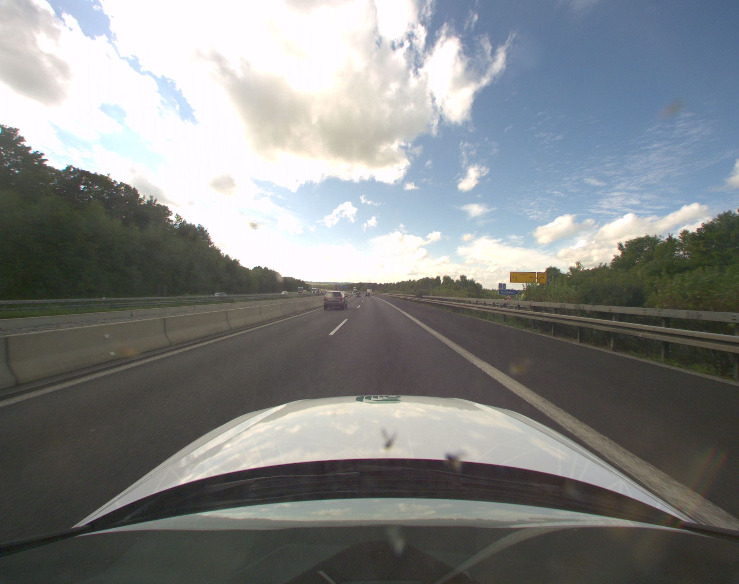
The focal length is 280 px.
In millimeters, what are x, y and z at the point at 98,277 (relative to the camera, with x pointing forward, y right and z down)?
(39622, -39604, -1863)

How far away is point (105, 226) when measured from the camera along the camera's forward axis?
130ft

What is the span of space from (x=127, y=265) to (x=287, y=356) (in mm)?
55281

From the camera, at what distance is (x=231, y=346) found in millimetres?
8082

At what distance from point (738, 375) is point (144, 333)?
13376 millimetres

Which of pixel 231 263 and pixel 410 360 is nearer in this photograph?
pixel 410 360

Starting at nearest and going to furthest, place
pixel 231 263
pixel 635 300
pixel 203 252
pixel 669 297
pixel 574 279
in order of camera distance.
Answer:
pixel 669 297 → pixel 635 300 → pixel 574 279 → pixel 203 252 → pixel 231 263

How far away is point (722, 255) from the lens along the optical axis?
31677 millimetres

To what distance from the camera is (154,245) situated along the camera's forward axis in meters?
48.2

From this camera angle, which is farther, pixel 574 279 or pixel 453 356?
pixel 574 279

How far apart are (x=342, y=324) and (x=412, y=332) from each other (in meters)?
4.18

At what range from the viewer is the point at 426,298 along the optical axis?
36.0 m

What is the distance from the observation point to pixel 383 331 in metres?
10.8

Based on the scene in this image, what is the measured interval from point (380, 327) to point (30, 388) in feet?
31.9

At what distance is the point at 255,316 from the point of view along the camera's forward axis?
48.0ft

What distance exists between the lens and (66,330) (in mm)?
6765

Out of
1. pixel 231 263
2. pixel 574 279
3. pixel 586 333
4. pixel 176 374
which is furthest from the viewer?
pixel 231 263

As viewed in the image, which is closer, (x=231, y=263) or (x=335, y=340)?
(x=335, y=340)

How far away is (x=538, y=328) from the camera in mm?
11098

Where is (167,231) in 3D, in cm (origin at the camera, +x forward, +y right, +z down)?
(6033, -4523, -1264)

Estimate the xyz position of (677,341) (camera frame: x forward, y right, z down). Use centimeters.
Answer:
(592, 649, 109)

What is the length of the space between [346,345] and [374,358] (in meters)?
1.90

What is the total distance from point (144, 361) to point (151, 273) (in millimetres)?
55772
